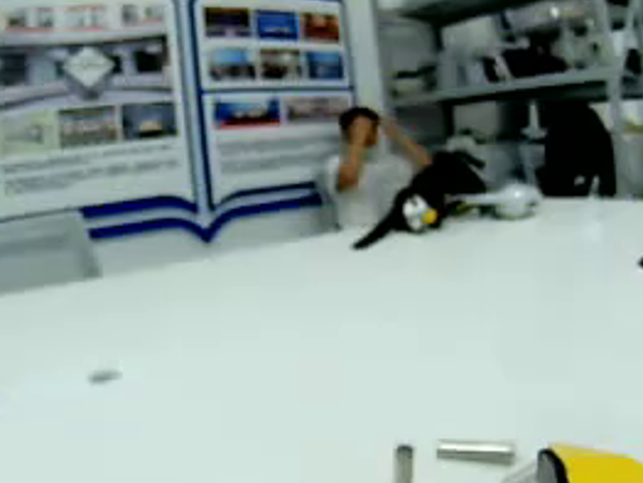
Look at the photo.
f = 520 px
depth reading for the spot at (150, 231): 2.30 metres
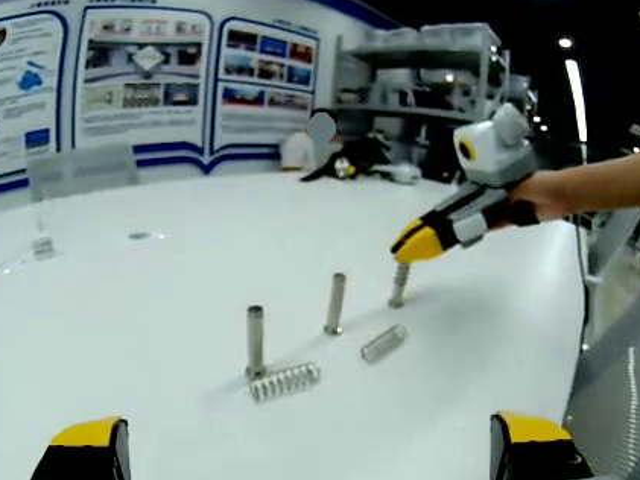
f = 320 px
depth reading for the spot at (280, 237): 0.53 metres
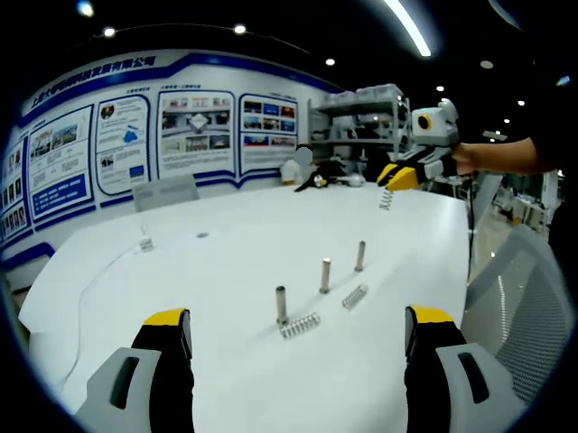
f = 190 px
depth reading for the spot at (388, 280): 0.30 metres
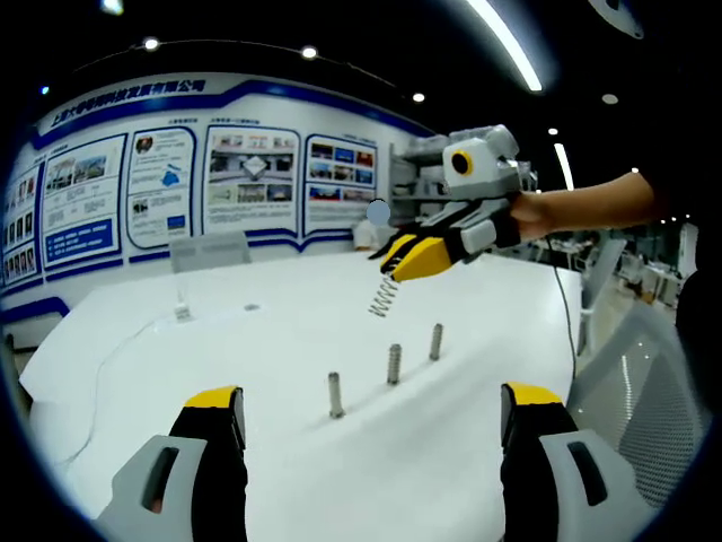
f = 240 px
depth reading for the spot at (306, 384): 0.28 metres
